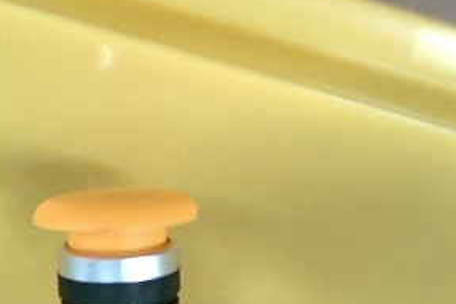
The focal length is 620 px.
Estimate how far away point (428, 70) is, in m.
0.163
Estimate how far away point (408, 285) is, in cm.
19.7
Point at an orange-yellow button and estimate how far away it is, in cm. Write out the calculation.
Pixel: (109, 223)
Opposite edges: (34, 223), (182, 223)
Size in the image = 182 − 34 = 148 px
True size ≈ 3.4 cm
Distance = focal length × true size / size in the image = 620 × 3.4 / 148 = 14.2 cm
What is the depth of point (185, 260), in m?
0.193
